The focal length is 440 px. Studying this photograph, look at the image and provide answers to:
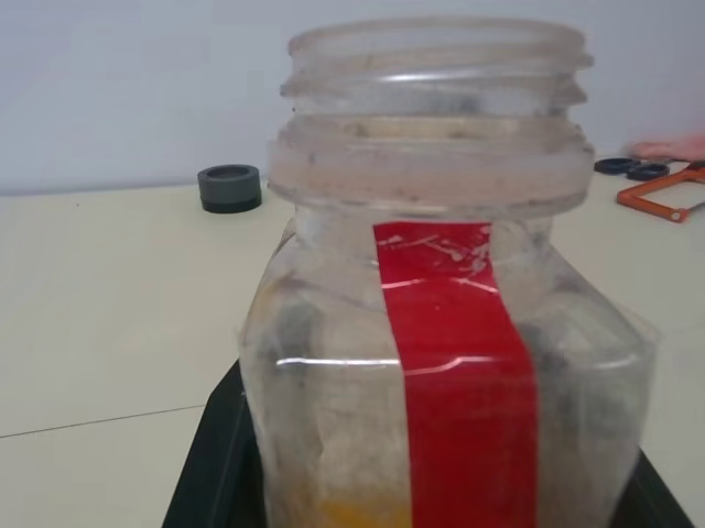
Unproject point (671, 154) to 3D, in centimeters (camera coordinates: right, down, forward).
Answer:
(48.4, -16.7, 67.6)

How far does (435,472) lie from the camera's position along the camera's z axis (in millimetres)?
73

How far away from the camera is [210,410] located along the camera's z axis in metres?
0.073

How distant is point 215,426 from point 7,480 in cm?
18.9

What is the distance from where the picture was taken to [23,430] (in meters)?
0.211

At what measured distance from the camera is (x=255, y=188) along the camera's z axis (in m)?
0.485

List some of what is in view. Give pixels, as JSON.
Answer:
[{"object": "red label strip", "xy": [462, 375]}]

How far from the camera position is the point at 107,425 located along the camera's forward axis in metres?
0.214

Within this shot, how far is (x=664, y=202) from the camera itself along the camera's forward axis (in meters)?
0.505

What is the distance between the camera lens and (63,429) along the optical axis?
21.2 centimetres

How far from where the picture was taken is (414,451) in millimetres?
73

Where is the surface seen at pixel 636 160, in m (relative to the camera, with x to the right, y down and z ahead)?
(0.435, -0.161, 0.683)
